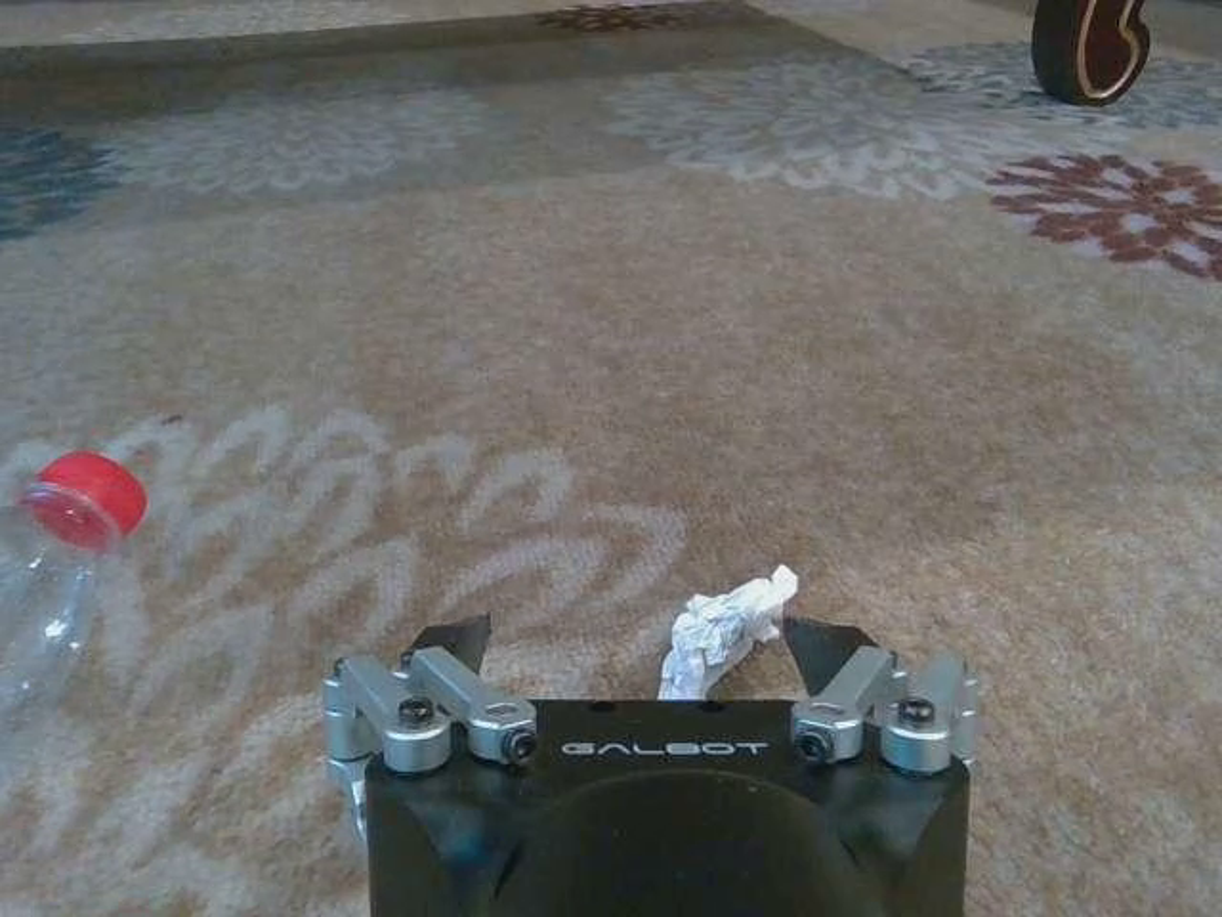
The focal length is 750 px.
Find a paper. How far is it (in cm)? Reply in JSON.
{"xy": [718, 629], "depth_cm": 22.8}
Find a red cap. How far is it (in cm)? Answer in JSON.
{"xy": [90, 476], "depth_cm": 24.1}
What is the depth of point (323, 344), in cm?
38.6
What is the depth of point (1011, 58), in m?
0.831
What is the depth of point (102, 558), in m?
0.241
